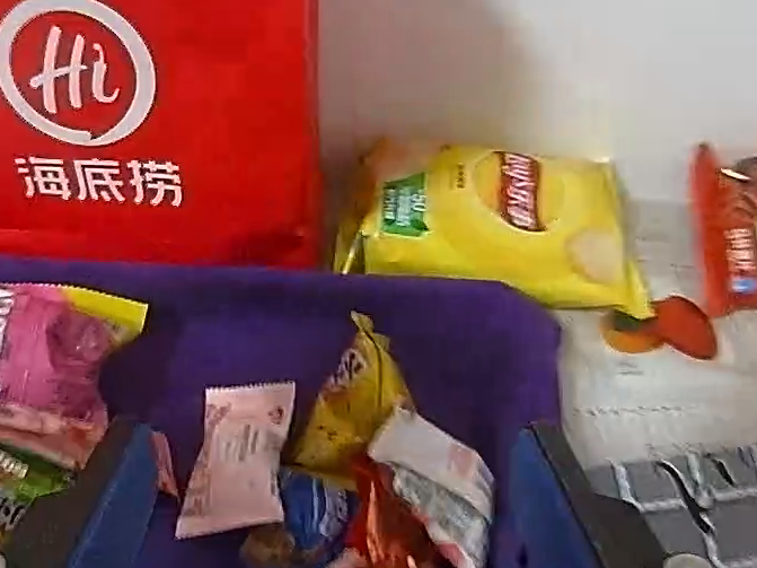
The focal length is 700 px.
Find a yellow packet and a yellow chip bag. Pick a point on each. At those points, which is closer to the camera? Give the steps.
Yellow packet: pixel (355, 401), depth: about 30.4 cm
Yellow chip bag: pixel (491, 220), depth: about 39.6 cm
Compare the depths: 30.4 < 39.6
Answer: yellow packet
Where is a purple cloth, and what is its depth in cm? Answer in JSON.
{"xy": [468, 344], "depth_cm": 36.0}
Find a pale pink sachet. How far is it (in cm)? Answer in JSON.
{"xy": [237, 463], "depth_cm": 30.0}
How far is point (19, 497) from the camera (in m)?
0.26
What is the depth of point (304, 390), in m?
0.35
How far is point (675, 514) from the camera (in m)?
0.30
